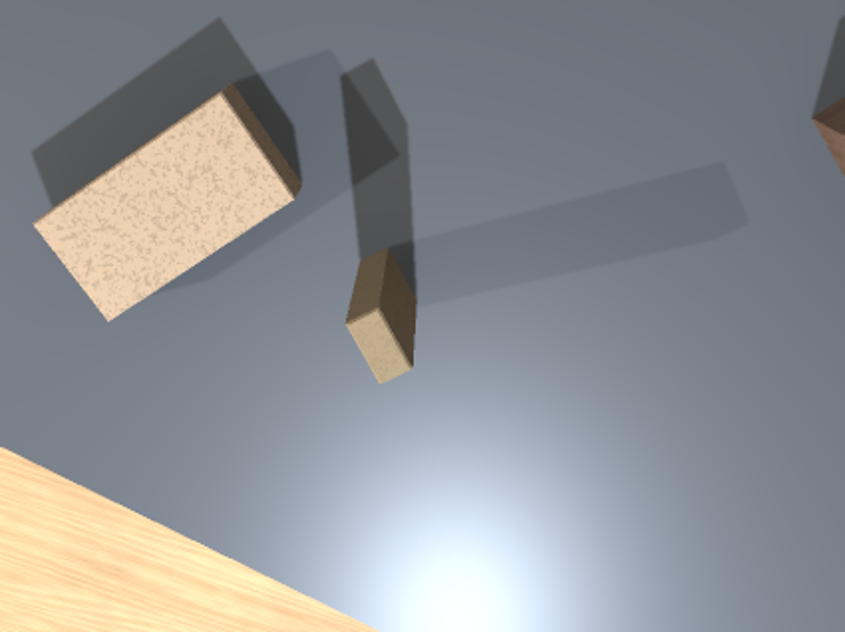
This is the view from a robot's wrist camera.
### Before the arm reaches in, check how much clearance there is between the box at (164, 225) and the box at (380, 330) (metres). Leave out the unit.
0.04

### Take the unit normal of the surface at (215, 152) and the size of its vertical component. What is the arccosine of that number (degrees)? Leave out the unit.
0

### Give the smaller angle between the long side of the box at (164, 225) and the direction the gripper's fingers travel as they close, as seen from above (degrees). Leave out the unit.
34

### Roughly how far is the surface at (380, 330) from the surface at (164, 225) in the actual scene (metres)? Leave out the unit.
0.10

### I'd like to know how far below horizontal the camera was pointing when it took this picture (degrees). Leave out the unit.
71

